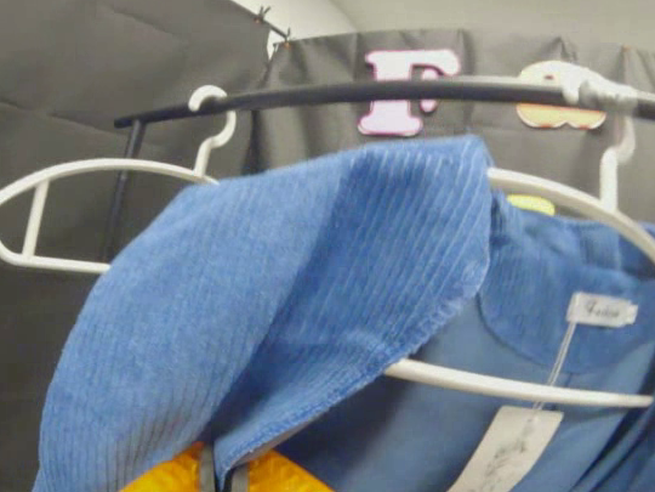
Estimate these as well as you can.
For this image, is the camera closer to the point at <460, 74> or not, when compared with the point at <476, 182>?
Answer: No
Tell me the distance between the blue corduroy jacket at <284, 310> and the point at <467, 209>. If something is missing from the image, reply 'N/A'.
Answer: approx 2.7 inches
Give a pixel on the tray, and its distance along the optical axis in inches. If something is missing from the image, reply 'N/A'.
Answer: N/A
